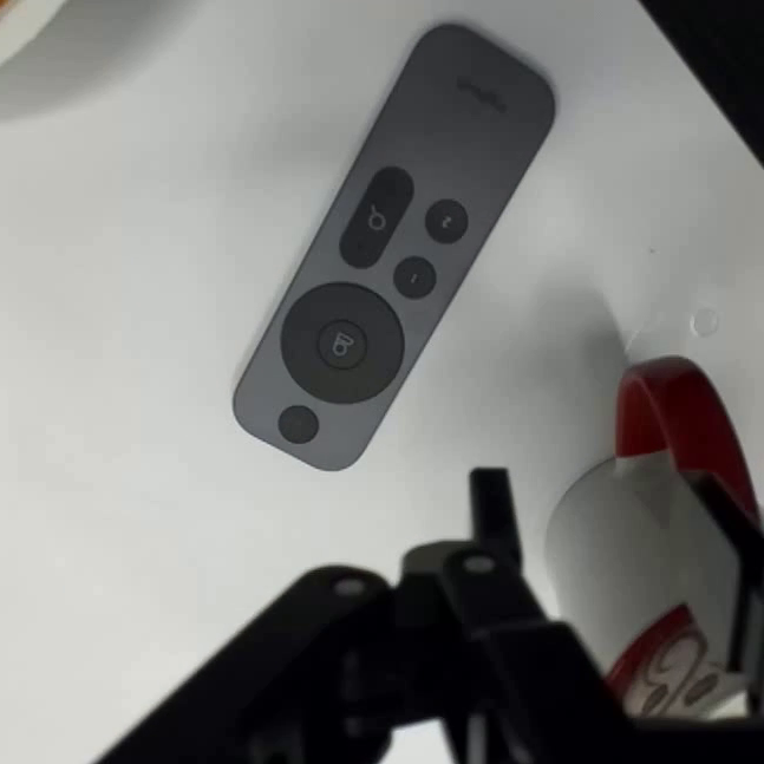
From the remote control located at (396, 249) to the big round button located at (341, 343) it is 1.4 in.
The true length of the remote control located at (396, 249), not its pixel size, is 5.7 in.
Width-wise, the remote control located at (396, 249) comes in at 1.9 in.
In camera coordinates, the worktop located at (118, 592) has a depth of 12.1 in.
